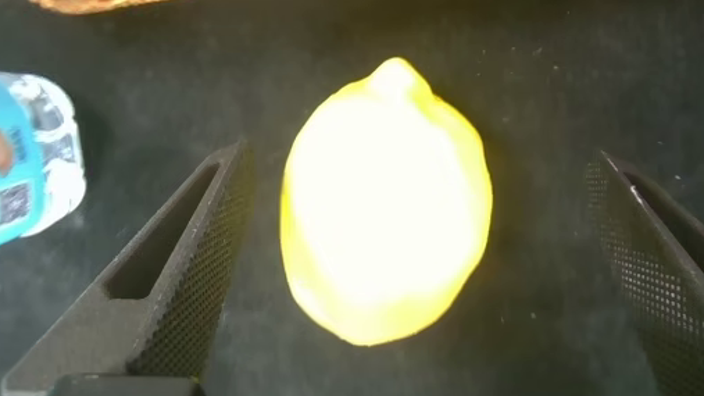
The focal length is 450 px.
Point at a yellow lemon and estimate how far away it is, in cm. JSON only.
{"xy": [385, 206], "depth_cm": 11.6}
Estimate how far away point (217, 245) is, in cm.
10.1
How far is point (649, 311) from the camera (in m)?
0.094
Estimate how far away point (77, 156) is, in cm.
16.5
